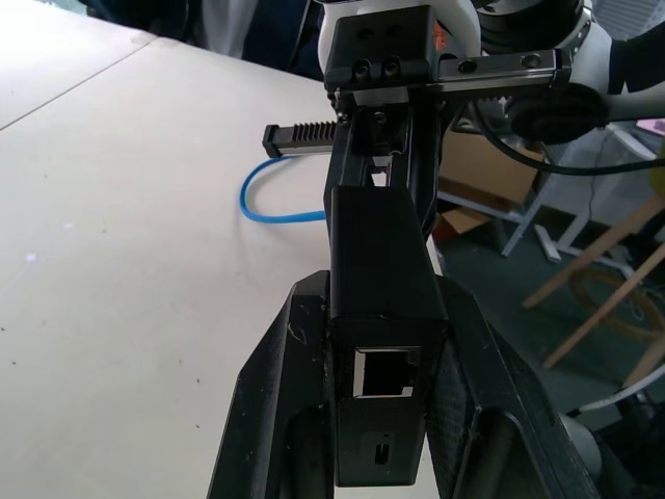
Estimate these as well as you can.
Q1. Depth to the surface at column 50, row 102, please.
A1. 397 millimetres

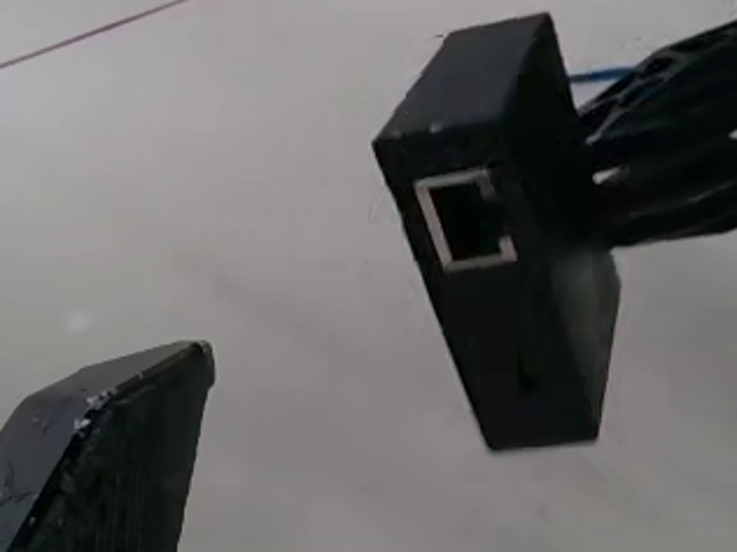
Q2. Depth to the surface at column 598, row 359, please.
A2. 158 millimetres

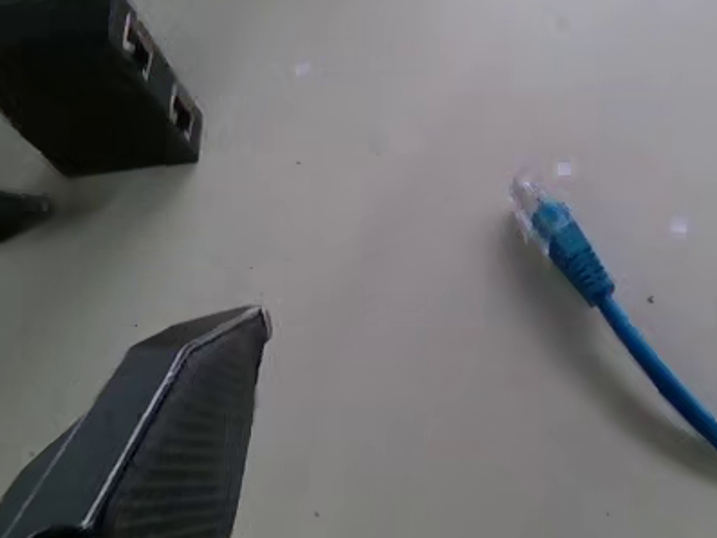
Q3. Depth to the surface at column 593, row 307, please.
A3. 186 millimetres

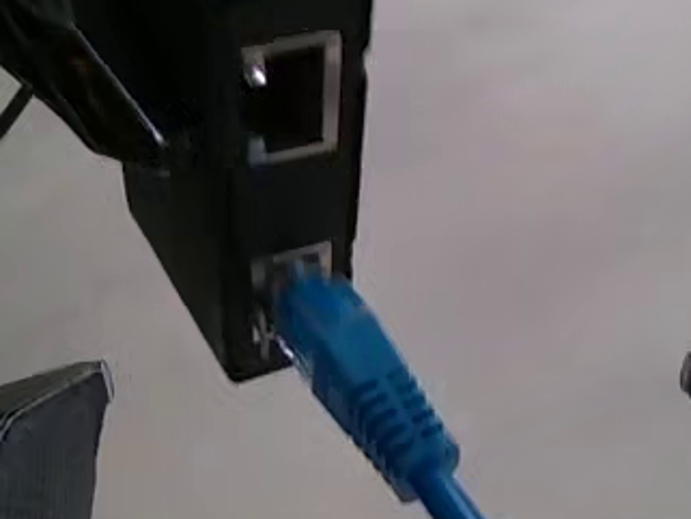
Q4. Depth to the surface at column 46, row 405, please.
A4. 82 millimetres

